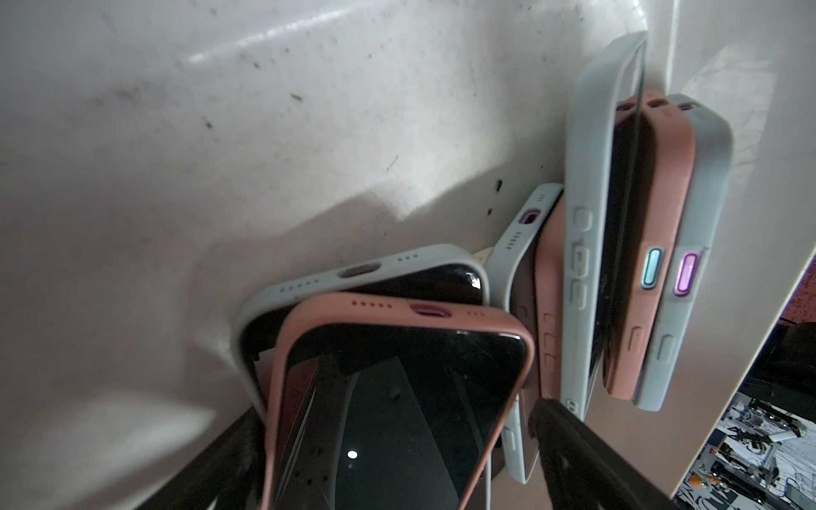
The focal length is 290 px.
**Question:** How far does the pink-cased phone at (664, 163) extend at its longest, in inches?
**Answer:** I'd say 5.5 in.

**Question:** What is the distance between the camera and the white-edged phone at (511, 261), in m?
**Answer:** Approximately 0.094 m.

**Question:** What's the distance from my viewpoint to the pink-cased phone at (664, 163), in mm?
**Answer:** Maybe 101 mm.

